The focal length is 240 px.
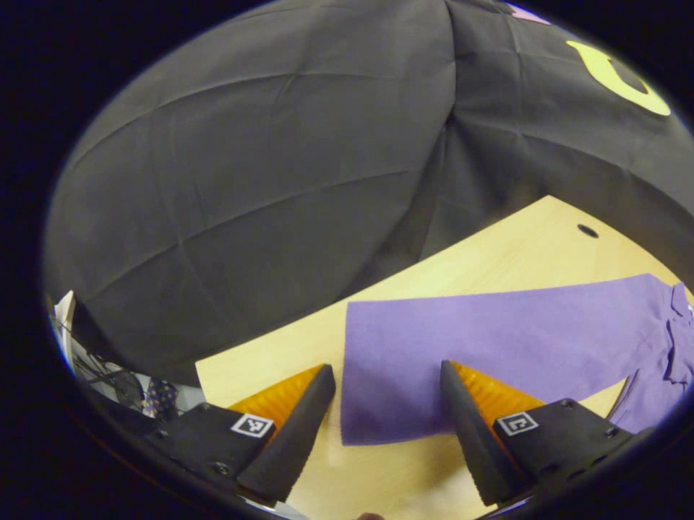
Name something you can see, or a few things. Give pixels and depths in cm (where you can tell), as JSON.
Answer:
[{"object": "collar", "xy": [683, 325]}, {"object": "wooden table", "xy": [502, 263], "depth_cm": 23.6}]

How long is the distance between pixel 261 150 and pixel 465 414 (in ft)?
2.236

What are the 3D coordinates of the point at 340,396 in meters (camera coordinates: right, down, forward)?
(-0.009, 0.108, 0.137)

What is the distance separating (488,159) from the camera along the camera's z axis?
63.3cm

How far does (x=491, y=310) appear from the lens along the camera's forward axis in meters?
0.178

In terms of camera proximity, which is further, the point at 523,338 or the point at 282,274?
the point at 282,274

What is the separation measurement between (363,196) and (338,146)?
210 millimetres

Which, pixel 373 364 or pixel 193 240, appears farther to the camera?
pixel 193 240

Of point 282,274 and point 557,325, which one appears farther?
point 282,274

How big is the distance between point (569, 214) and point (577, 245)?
7.77 inches

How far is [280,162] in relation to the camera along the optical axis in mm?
571

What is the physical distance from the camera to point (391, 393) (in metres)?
0.133

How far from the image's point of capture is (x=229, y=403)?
131mm

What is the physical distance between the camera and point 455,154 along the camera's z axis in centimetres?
75.5

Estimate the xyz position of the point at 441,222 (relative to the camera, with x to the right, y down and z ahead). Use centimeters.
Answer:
(42.5, -20.1, 97.7)

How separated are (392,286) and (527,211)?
14.67 inches

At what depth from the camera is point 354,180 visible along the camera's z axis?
2.279 ft

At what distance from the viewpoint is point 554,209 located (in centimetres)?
37.0
